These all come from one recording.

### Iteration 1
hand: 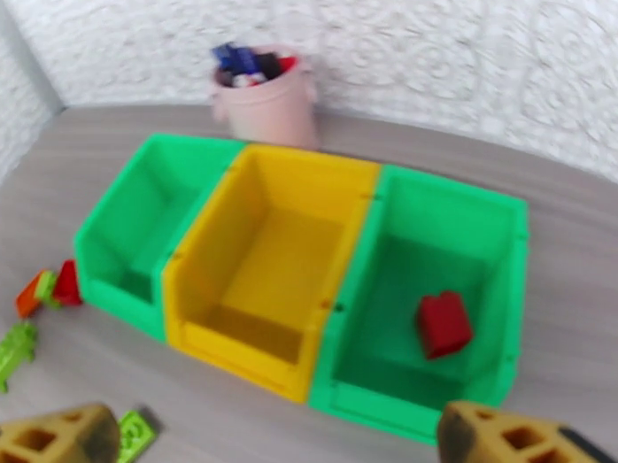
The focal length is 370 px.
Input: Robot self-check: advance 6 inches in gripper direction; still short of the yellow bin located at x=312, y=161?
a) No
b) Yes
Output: b
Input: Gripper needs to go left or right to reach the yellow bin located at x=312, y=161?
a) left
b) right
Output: b

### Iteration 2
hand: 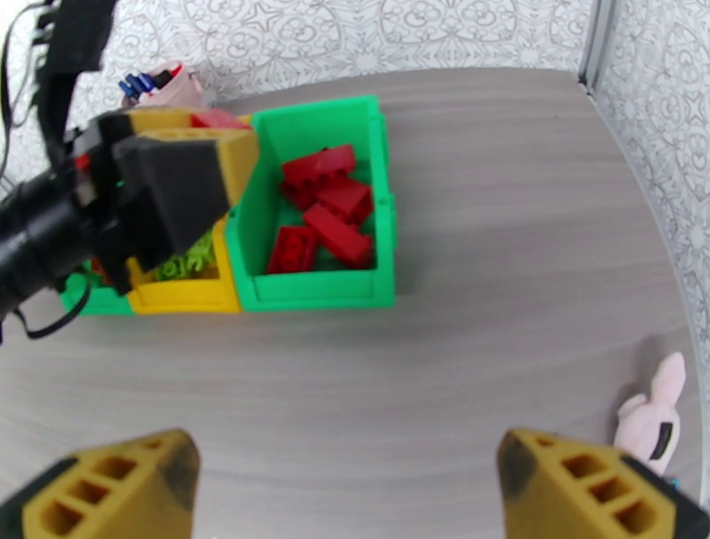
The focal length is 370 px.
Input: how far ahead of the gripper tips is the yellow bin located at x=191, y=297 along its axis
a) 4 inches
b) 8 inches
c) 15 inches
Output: b
